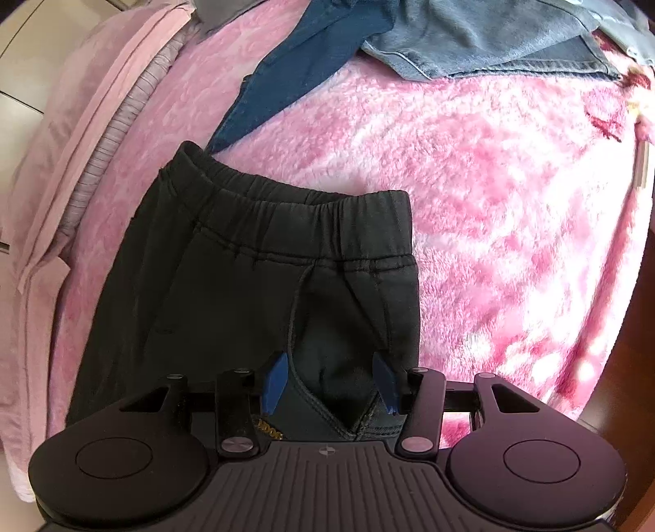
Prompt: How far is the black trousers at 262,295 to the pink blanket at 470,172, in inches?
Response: 6.7 inches

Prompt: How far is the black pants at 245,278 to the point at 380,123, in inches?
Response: 6.6 inches

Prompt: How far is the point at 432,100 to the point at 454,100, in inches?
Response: 0.8 inches

